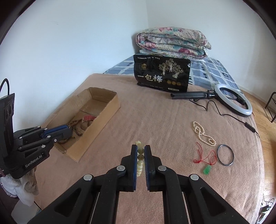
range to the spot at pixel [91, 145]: 29 cm
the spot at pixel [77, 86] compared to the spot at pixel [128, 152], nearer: the spot at pixel [128, 152]
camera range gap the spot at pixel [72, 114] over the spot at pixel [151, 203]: 19 cm
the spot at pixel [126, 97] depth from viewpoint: 42 cm
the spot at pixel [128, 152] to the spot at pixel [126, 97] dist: 24 cm
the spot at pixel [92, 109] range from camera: 38 cm
